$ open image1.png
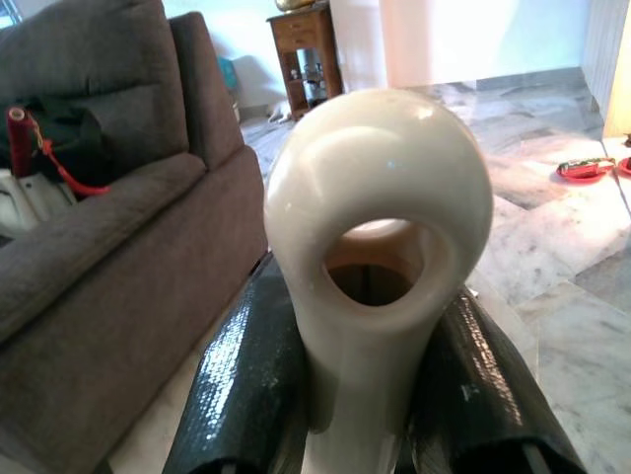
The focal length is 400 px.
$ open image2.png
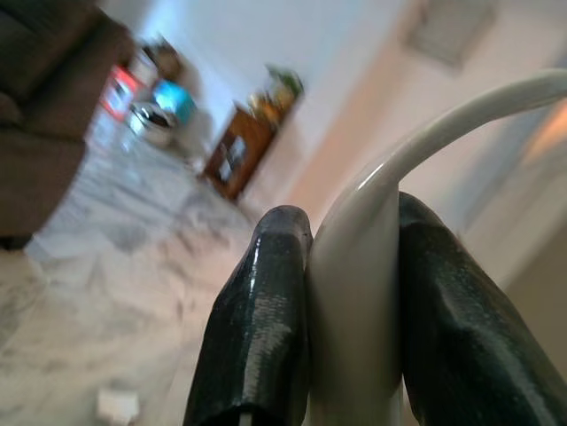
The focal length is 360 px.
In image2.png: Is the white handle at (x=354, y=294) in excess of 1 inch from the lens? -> Yes
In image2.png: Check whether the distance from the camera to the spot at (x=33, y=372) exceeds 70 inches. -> No
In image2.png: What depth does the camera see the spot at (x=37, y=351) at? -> The spot at (x=37, y=351) is at a depth of 36.7 inches.
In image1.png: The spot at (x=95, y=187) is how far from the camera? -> From the lens, the spot at (x=95, y=187) is about 36.2 inches away.
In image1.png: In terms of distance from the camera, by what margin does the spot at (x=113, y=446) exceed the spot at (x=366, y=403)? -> The spot at (x=113, y=446) is more remote from the camera than the spot at (x=366, y=403) by 32.1 inches.
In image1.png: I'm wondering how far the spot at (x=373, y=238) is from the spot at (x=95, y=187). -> The vector from the spot at (x=95, y=187) to the spot at (x=373, y=238) has a length of 39.6 inches.
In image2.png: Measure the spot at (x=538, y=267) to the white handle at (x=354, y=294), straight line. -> In the real scene, the spot at (x=538, y=267) and the white handle at (x=354, y=294) are separated by 40.4 inches, point to point.
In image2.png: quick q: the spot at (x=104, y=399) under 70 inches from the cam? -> Yes
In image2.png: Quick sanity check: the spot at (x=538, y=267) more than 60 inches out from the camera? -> No
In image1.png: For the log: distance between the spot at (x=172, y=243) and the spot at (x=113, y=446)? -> A straight line from the spot at (x=172, y=243) to the spot at (x=113, y=446) would be 18.3 inches long.
